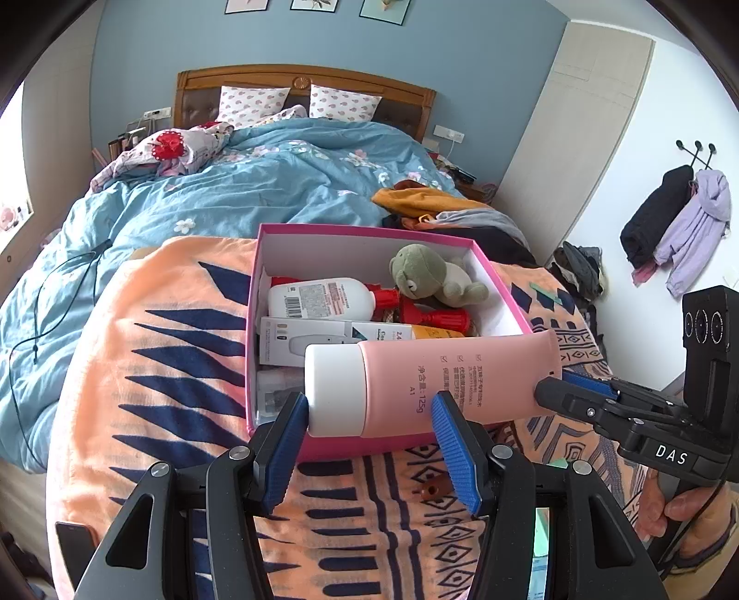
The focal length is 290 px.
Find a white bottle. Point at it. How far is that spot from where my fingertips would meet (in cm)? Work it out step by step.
Where the fingertips would meet: at (370, 399), depth ≈ 13.1 cm
White bottle: at (340, 298), depth ≈ 31.2 cm
Forward = object depth - fingertip depth = 31.2 - 13.1 = 18.1 cm
Right of the fingertips ≈ -3.4 cm
Down from the fingertips ≈ -6.5 cm
Straight-line distance = sqrt(forward^2 + right^2 + down^2) = sqrt(18.1^2 + (-3.4)^2 + (-6.5)^2) = 19.5 cm
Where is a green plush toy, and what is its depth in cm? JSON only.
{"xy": [421, 273], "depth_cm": 31.6}
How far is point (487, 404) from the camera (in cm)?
13.6
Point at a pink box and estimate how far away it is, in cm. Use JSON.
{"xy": [296, 250], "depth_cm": 33.7}
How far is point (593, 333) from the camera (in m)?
1.288
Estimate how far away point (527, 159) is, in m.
1.707
